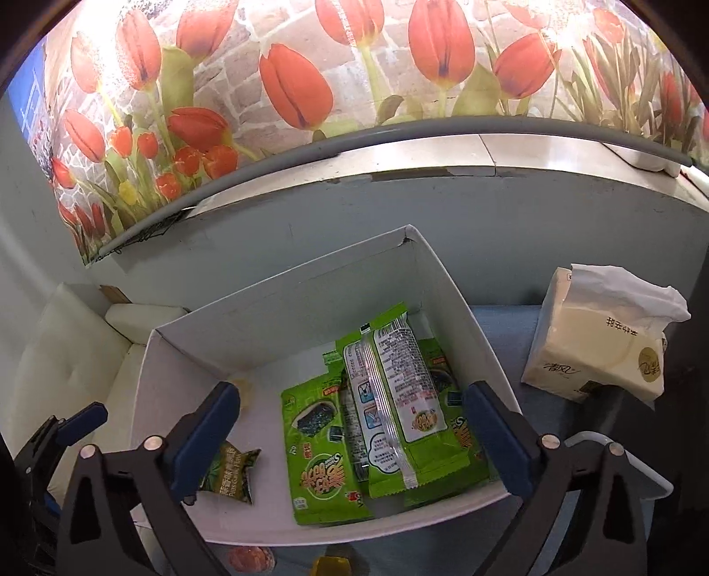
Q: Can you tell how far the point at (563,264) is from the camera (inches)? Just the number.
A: 11.3
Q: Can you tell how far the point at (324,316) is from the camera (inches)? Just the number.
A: 10.6
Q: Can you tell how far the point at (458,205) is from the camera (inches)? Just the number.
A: 11.0
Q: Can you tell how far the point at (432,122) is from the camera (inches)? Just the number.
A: 8.1
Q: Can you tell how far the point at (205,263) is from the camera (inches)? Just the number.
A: 19.5
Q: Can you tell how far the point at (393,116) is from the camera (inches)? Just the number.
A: 8.3
